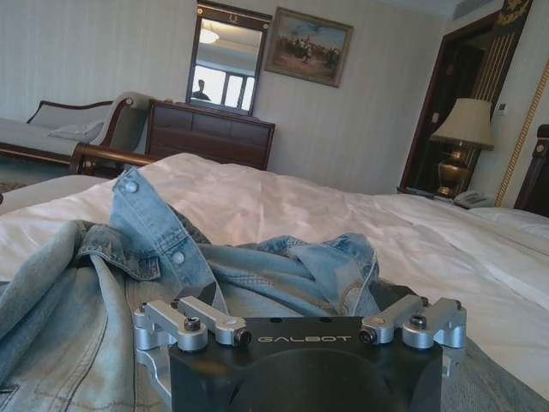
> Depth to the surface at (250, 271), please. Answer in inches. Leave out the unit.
22.2
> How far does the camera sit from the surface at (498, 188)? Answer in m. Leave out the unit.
2.369
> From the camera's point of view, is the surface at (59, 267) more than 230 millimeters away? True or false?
True.
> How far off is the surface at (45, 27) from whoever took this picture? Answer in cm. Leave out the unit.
327.2
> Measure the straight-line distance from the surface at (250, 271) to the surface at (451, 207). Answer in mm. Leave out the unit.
1250
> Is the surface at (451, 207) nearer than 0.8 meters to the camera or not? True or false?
False.
